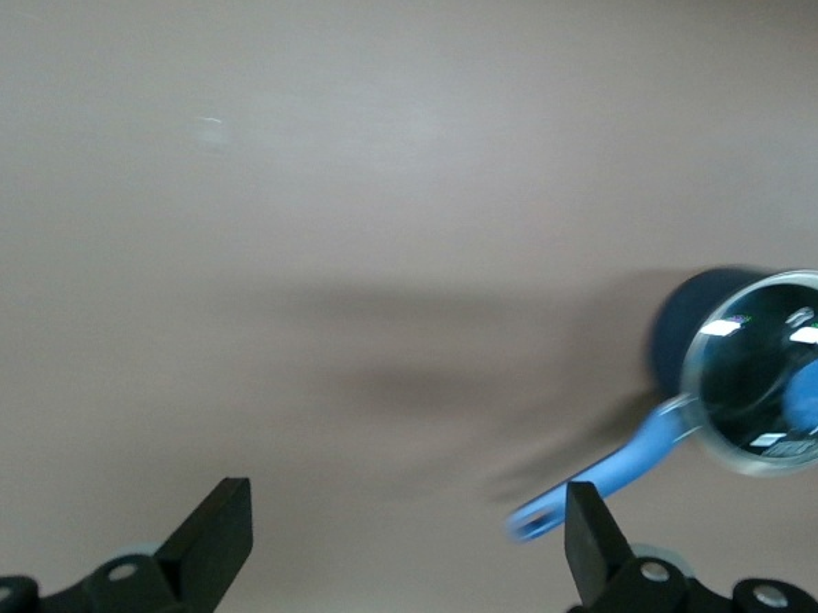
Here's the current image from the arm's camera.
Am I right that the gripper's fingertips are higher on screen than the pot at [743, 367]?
no
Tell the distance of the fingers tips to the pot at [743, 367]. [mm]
about 353 millimetres
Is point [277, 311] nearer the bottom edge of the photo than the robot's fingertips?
no
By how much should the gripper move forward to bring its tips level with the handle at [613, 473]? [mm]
about 254 millimetres
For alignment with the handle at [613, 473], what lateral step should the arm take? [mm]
right 146 millimetres
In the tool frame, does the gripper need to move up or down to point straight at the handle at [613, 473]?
down
